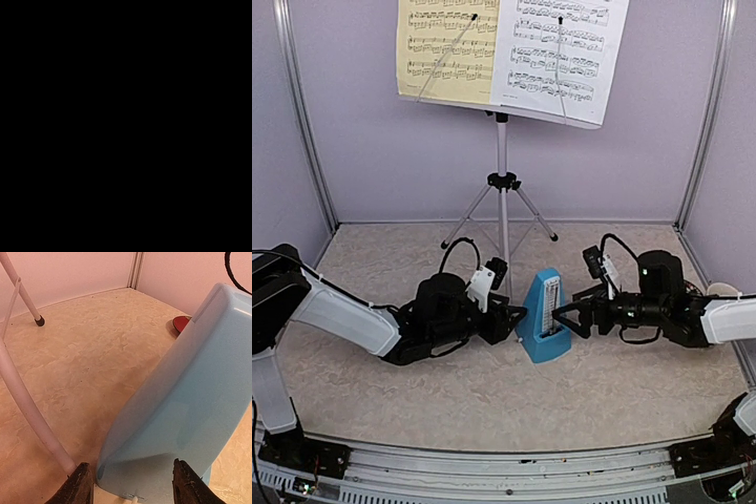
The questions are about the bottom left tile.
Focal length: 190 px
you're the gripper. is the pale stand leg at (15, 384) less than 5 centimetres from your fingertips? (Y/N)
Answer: N
